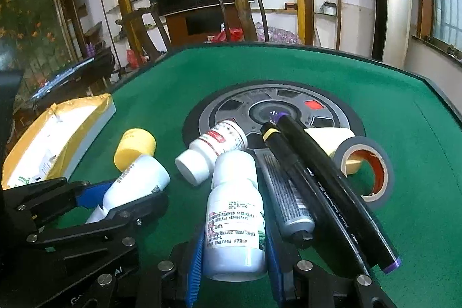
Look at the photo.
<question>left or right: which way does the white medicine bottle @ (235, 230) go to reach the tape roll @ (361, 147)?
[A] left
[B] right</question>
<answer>B</answer>
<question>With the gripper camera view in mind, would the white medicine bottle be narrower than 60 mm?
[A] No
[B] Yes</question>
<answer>B</answer>
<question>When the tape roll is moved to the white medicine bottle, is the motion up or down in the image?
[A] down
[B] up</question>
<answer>A</answer>
